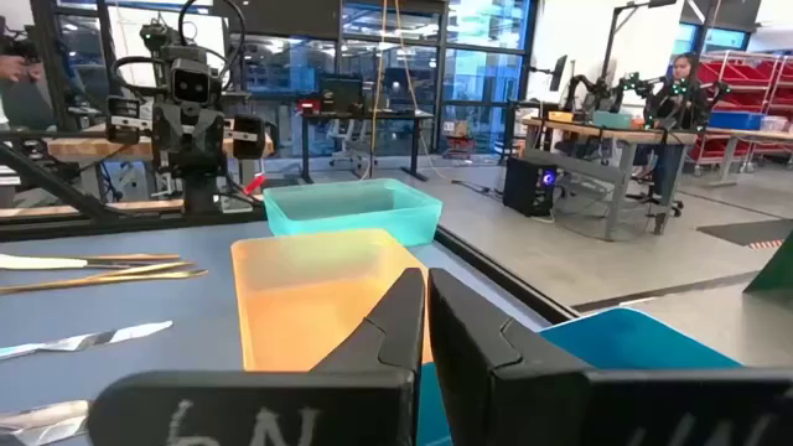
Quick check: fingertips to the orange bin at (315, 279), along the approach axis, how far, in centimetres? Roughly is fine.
35
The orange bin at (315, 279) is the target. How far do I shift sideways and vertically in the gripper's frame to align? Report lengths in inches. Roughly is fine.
left: 4 and down: 7
